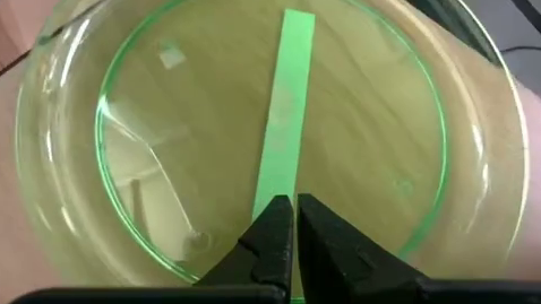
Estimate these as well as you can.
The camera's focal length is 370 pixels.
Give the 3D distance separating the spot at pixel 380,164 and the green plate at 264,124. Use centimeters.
4.1 centimeters
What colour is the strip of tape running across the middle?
Green
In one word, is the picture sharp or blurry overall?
Blurry
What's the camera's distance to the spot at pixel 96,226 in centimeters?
10.7 centimeters
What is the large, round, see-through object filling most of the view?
A glass plate or dish
